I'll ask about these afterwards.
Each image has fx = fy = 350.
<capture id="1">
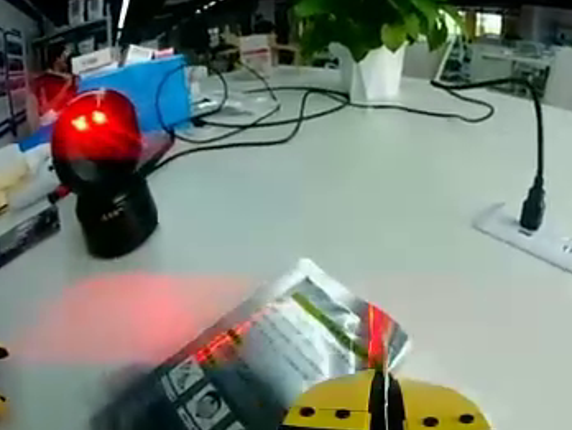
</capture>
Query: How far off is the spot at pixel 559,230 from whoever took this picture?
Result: 0.219 metres
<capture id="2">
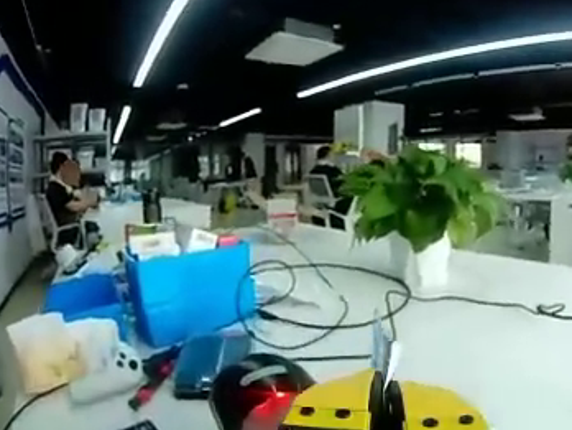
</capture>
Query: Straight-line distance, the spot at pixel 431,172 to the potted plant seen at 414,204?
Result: 0.075 metres
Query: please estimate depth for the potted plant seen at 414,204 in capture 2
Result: 0.662 metres
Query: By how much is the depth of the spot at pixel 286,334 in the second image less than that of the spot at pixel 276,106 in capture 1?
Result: 0.150 metres
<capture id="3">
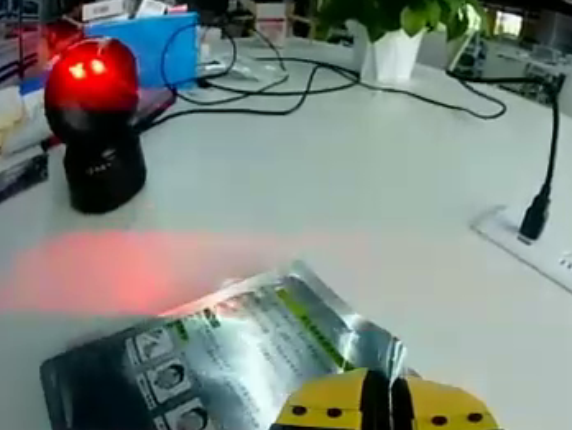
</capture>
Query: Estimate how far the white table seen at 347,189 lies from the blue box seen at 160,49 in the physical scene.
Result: 0.479 metres
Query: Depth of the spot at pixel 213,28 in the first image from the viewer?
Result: 5.243 metres
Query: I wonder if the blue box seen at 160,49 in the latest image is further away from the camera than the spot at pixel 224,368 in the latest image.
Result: Yes
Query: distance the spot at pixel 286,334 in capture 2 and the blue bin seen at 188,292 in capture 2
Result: 0.182 metres
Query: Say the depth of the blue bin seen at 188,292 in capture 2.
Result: 0.565 metres
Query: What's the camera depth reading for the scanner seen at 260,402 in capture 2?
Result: 0.227 metres
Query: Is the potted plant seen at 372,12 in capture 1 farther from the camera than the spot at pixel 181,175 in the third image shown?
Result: Yes
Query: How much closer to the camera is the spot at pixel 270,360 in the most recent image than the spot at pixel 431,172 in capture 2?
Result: 0.502 metres
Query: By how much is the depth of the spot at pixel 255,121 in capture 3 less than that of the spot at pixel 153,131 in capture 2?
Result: 5.747 metres
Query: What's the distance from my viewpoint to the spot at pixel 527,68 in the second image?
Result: 3.700 metres
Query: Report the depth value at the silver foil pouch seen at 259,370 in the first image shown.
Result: 0.143 metres
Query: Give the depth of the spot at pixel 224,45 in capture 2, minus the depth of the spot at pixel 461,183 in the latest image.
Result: 3.835 metres
